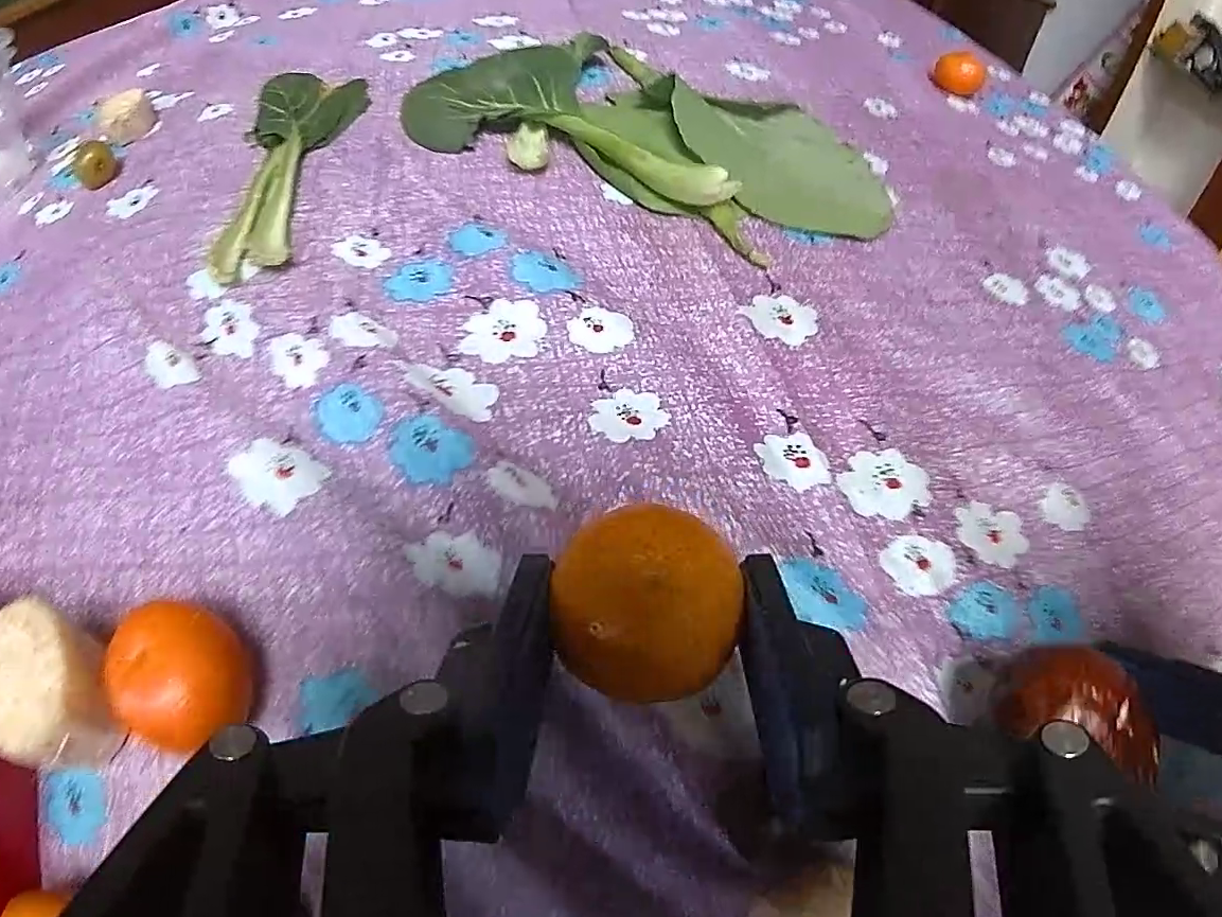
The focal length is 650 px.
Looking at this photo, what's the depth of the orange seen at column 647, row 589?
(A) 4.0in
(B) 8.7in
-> (A) 4.0in
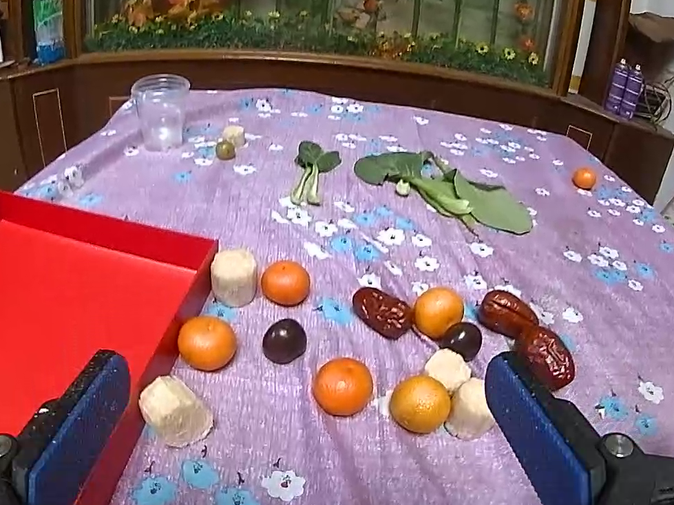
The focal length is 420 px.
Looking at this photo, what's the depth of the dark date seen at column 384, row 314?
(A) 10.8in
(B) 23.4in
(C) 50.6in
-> (A) 10.8in
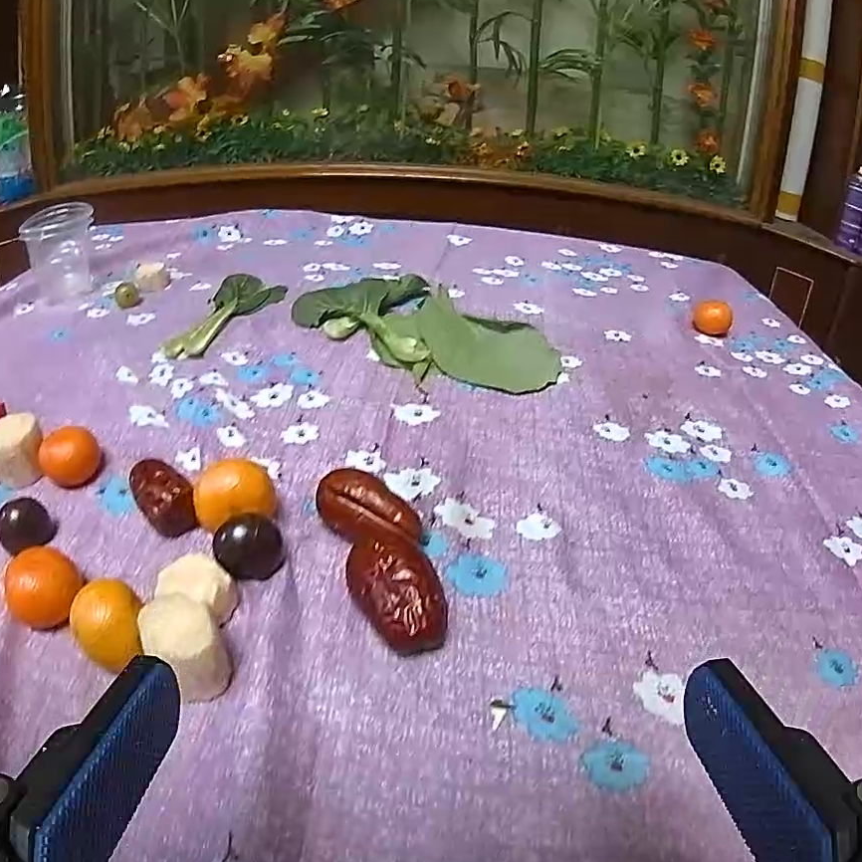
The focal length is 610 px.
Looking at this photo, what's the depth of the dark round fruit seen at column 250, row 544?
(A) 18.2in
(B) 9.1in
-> (B) 9.1in
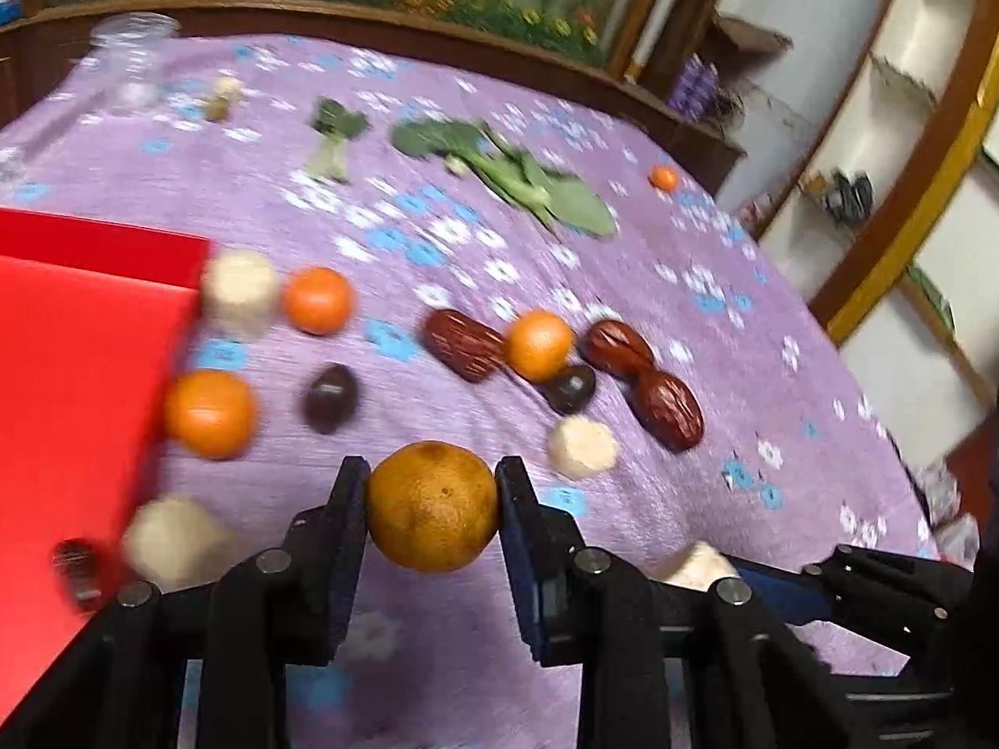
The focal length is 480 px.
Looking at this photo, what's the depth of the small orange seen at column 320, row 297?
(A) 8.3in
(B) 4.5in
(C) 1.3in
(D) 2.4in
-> (A) 8.3in
